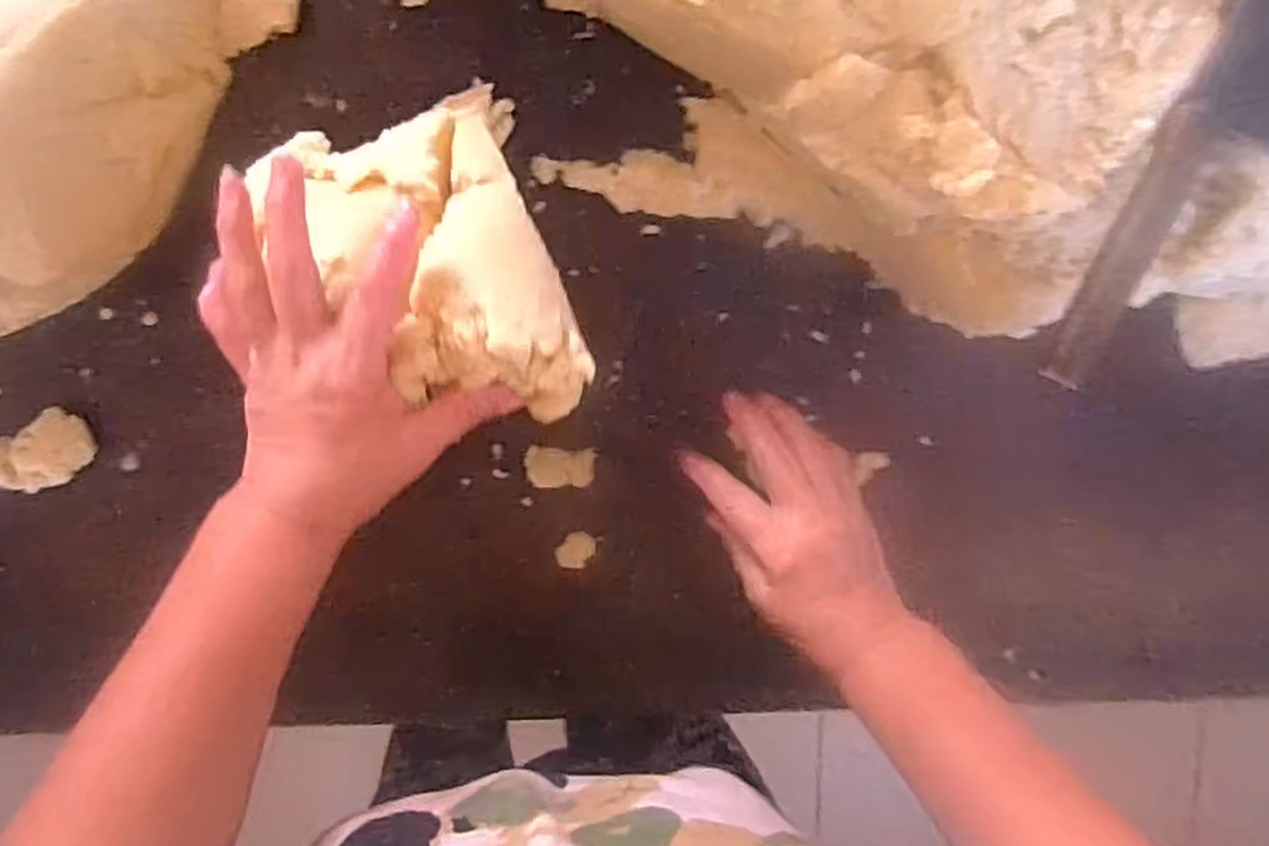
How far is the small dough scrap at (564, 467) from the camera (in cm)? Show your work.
Endpoints: (523, 465), (595, 470)
Real size ≈ 4.5 cm
Apparent size = √((595 − 523)² + (470 − 465)²) = 72 px
Focal length ≈ 820 px
Depth = focal length × real size / apparent size = 820 × 4.5 / 72 = 51.2 cm
